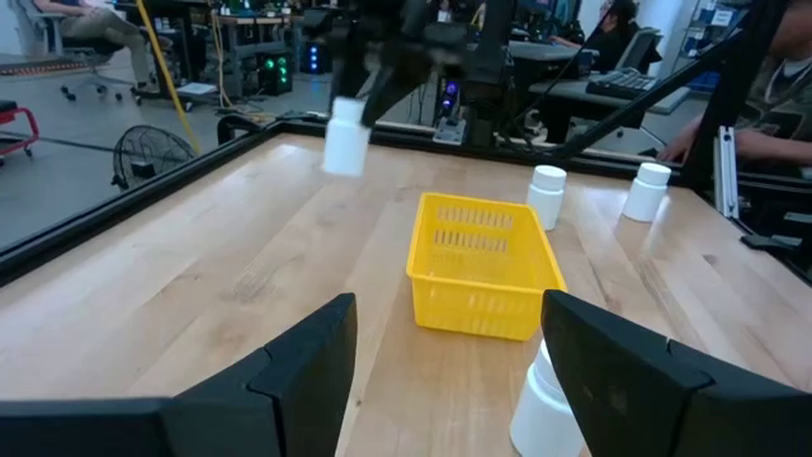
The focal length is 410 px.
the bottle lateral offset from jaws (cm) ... right 6.2
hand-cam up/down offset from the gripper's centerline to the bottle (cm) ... down 10.5
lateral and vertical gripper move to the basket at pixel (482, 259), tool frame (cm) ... right 6.5 and down 11.6
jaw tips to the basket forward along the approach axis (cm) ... 29.3
